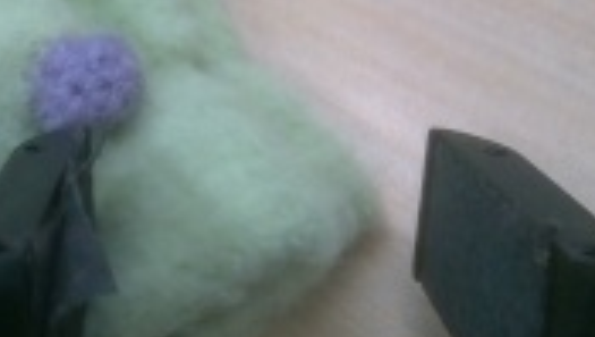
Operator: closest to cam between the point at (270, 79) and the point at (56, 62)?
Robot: point at (56, 62)
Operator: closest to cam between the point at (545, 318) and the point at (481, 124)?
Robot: point at (545, 318)
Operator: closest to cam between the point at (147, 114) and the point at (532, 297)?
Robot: point at (532, 297)
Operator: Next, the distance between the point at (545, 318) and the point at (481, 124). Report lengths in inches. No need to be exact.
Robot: 3
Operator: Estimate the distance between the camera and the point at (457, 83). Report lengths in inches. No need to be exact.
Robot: 6
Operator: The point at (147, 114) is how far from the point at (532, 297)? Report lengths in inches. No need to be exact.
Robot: 2
